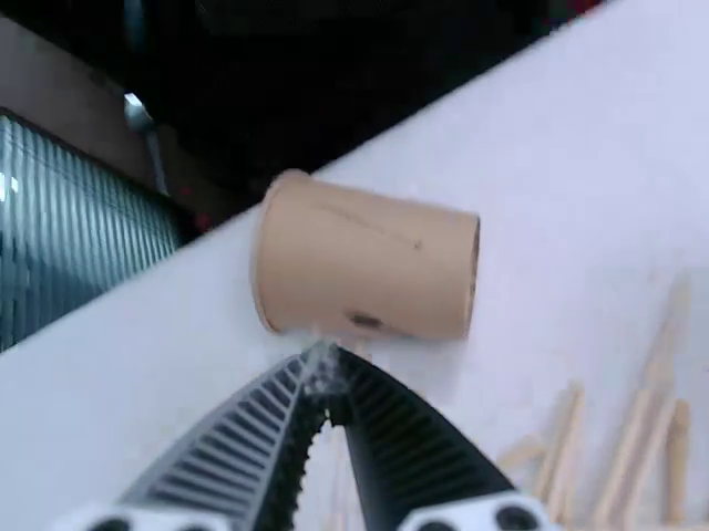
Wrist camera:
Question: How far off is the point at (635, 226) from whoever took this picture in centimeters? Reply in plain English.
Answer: The point at (635, 226) is at a depth of 19.9 cm.

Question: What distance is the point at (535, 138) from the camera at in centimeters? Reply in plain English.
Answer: The distance between the lens and the point at (535, 138) is 21.8 cm.

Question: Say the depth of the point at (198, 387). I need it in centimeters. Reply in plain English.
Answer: The estimated depth of the point at (198, 387) from the camera is 23.2 cm.

